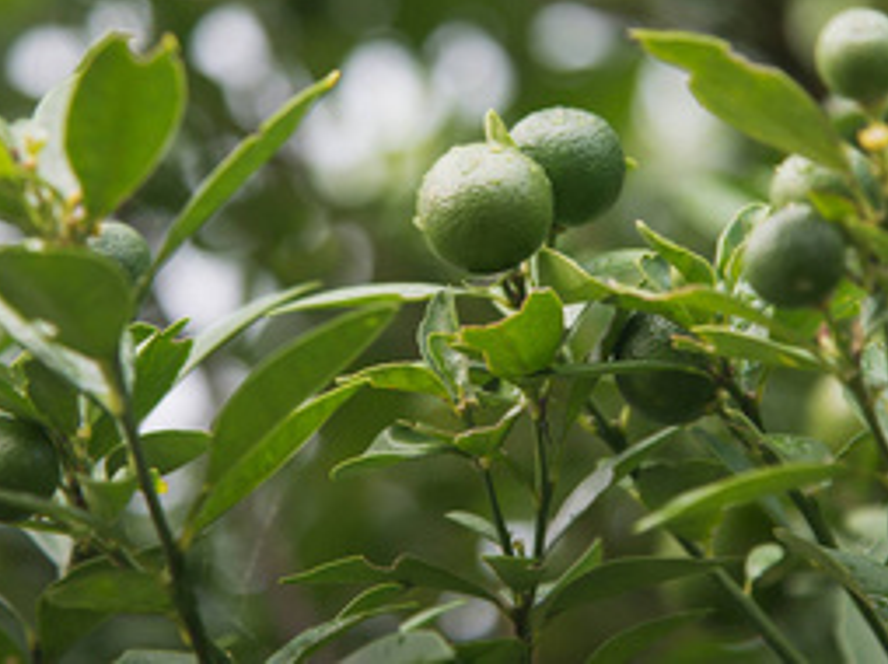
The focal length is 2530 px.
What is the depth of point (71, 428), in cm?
61.5
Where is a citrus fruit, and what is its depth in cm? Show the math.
Pixel: (484, 207)
Endpoints: (417, 204), (550, 211)
Size in the image = sqrt((550 - 417)^2 + (211 - 204)^2) = 133 px
Real size: about 3.1 cm
Distance = focal length * real size / size in the image = 2530 * 3.1 / 133 = 59.0 cm
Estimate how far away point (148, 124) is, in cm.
55.1
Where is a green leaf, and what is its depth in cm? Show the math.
Pixel: (749, 96)
Endpoints: (634, 33), (851, 169)
Size in the image = sqrt((851 - 634)^2 + (169 - 33)^2) = 256 px
Real size: about 5.6 cm
Distance = focal length * real size / size in the image = 2530 * 5.6 / 256 = 55.3 cm
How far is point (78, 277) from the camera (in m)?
0.527
